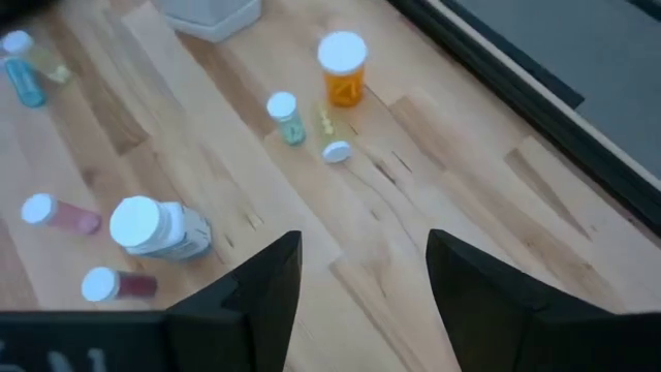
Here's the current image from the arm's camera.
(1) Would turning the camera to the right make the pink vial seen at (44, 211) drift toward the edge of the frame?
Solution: yes
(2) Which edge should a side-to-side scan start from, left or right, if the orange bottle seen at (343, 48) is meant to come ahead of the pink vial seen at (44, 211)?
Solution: right
